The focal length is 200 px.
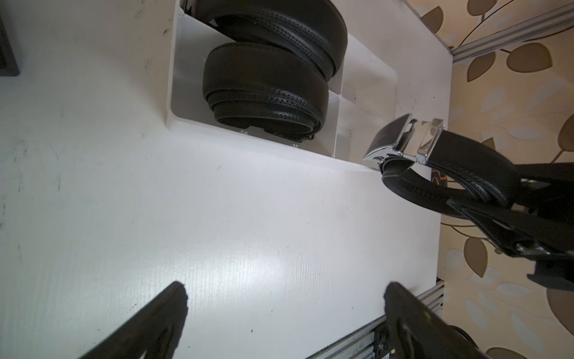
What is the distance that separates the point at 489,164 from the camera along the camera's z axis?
0.18m

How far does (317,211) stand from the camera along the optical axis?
0.35 meters

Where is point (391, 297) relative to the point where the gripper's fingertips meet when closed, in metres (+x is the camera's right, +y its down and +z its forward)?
(0.047, 0.000, -0.005)

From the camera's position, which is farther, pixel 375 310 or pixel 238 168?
pixel 375 310

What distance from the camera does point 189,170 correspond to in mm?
233

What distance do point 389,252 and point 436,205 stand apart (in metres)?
0.27

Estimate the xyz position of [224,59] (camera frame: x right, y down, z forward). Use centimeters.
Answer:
(-5.2, -9.4, 16.8)

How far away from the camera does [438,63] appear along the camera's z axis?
22.73 inches

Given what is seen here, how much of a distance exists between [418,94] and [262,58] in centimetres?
52.5

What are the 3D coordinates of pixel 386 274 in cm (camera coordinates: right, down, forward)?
(23.7, 21.3, 47.4)

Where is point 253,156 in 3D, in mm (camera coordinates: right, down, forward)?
(-45, -29, 276)

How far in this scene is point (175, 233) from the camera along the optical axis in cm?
22.8

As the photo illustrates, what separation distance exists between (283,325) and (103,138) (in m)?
0.33

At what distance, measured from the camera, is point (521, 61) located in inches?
22.10

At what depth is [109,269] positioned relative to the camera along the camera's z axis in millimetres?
198

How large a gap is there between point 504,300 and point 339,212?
61.4cm

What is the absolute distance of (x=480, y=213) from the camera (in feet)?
0.68

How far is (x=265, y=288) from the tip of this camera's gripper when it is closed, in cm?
22.8

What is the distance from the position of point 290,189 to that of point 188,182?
0.473ft

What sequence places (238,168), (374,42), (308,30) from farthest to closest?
(374,42)
(238,168)
(308,30)

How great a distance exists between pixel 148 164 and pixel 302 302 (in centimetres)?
30.0

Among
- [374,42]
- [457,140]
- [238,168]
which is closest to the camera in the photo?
[457,140]

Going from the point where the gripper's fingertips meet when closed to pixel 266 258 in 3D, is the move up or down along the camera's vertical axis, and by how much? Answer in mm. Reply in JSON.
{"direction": "down", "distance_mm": 60}

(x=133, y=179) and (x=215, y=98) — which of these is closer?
(x=215, y=98)

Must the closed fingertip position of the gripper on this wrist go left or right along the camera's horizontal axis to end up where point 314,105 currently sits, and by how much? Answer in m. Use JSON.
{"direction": "right", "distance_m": 0.026}

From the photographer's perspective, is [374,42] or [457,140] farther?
[374,42]

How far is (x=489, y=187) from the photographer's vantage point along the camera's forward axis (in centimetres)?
18.8
